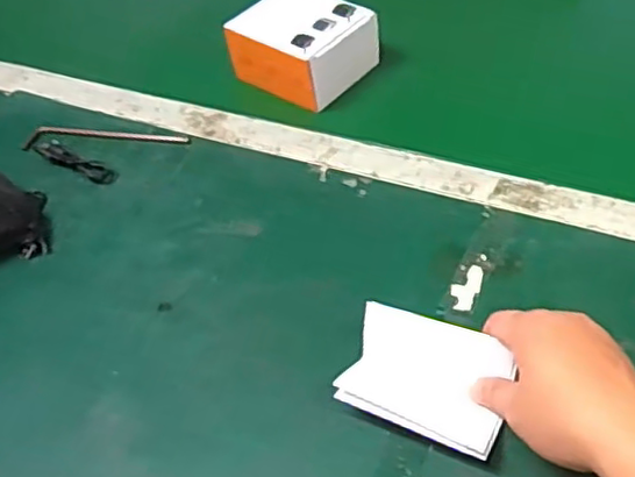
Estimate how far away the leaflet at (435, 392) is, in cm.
46.9
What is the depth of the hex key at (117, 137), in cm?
67.4
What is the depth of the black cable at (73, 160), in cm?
65.3
